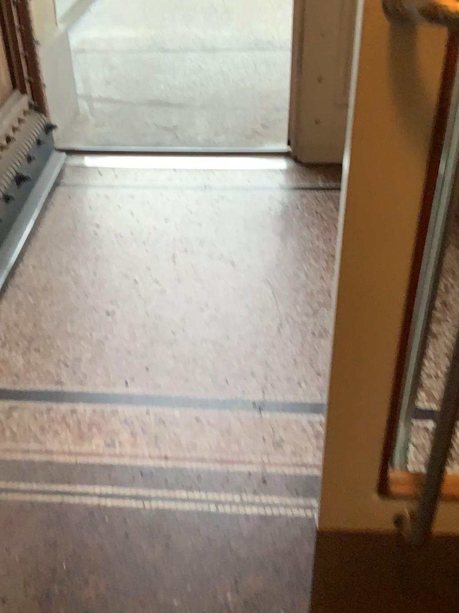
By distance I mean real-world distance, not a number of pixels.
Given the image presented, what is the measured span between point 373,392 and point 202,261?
1.55m

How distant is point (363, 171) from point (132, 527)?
3.69 feet

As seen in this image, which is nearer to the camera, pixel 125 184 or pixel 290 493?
pixel 290 493

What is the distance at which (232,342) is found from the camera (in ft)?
7.41

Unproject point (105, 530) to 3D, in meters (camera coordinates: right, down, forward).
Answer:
(-0.29, 0.53, 1.70)

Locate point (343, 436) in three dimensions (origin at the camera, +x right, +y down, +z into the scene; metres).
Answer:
(0.19, 0.22, 1.23)

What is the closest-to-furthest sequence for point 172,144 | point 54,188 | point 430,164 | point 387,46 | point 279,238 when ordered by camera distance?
1. point 387,46
2. point 430,164
3. point 279,238
4. point 54,188
5. point 172,144

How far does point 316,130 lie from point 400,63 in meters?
2.51

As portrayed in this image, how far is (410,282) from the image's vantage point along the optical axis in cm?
105

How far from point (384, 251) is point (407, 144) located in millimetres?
156

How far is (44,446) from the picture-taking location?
191 centimetres

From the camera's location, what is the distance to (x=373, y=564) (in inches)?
58.4

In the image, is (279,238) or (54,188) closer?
(279,238)

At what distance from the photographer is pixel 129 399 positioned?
2.06 meters

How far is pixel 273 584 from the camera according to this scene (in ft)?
5.19

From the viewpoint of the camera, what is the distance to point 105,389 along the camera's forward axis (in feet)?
6.87

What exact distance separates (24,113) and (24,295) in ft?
2.96

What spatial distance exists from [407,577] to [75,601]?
2.32 ft

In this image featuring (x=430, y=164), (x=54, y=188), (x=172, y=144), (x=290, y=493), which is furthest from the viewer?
(x=172, y=144)

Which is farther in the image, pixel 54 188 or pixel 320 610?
pixel 54 188

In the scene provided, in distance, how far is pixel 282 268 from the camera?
8.46 feet

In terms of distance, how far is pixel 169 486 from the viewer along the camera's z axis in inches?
71.2

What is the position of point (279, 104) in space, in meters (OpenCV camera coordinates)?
(0.28, -1.12, 3.93)
